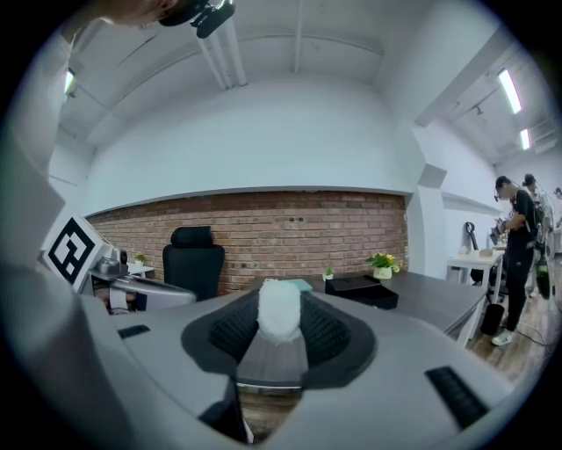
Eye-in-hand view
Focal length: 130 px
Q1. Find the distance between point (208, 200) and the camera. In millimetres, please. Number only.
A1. 1043

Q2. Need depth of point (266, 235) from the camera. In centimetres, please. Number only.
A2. 100.9

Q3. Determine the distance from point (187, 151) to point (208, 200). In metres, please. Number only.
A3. 0.518

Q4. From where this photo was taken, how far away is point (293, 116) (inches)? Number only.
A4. 38.2

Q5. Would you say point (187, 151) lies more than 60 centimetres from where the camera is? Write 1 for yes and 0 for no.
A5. 1

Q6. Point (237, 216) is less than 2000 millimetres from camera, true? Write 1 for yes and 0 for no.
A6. 1

